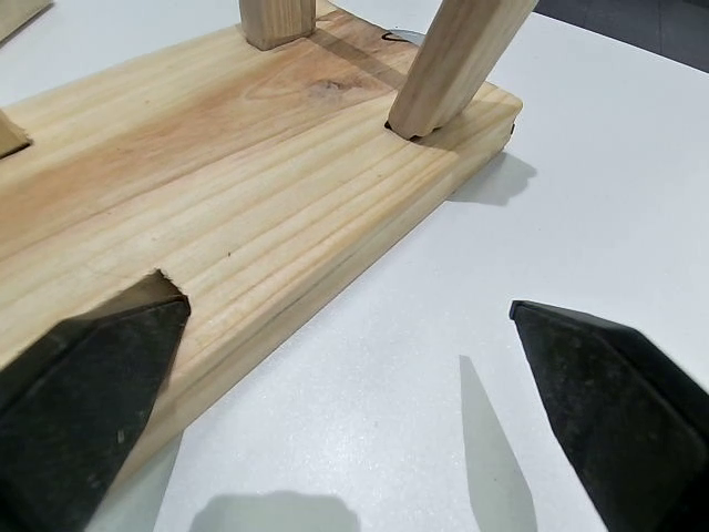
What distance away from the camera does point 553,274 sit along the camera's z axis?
14.7 cm

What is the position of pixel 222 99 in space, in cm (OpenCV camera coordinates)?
(-6.0, -8.4, 15.2)

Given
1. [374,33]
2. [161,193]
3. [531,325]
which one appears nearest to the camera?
[531,325]

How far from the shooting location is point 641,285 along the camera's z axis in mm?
147

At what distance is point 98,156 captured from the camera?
5.00 inches

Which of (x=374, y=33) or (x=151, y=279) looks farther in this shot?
(x=374, y=33)

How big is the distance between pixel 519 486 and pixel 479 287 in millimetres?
71

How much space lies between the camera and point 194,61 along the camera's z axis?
0.545 ft

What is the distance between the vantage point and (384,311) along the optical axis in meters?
0.130

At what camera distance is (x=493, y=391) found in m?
0.119

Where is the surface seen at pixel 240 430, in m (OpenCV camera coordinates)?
(-0.035, 0.045, 0.104)

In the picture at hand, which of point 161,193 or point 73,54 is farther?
point 73,54

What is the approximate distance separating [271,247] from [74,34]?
0.245m

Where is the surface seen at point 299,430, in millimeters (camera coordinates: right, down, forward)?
(-17, 46, 106)

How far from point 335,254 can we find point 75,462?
3.22 inches

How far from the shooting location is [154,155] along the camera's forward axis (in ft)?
0.426

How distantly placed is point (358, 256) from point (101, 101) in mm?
132

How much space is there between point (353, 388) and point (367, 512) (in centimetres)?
3.5

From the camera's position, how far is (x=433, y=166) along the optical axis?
0.461 ft

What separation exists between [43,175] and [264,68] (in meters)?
0.107

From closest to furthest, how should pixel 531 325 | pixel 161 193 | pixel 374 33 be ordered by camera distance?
1. pixel 531 325
2. pixel 161 193
3. pixel 374 33

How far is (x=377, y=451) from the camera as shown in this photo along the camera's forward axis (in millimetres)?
105
